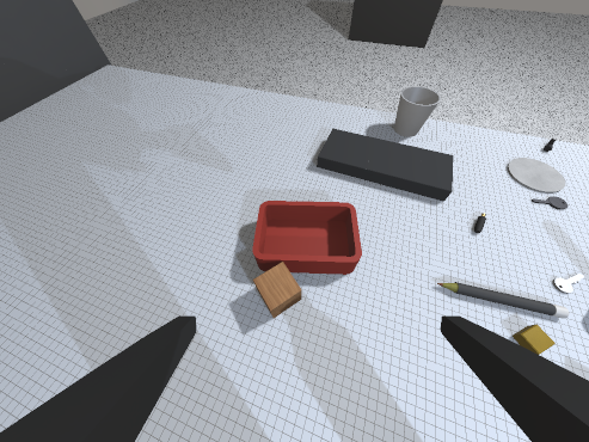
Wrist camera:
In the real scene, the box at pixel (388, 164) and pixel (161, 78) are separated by 70.5 cm, point to point.
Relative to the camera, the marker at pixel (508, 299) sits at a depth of 28.4 cm.
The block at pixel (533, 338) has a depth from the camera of 25.9 cm.
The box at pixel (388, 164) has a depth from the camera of 40.4 cm.
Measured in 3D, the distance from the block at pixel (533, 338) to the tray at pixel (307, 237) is 28.9 cm.
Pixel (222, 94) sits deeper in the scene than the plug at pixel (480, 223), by 25.4 cm.
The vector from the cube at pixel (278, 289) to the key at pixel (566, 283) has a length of 38.6 cm.
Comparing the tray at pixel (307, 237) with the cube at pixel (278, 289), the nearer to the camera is the cube.
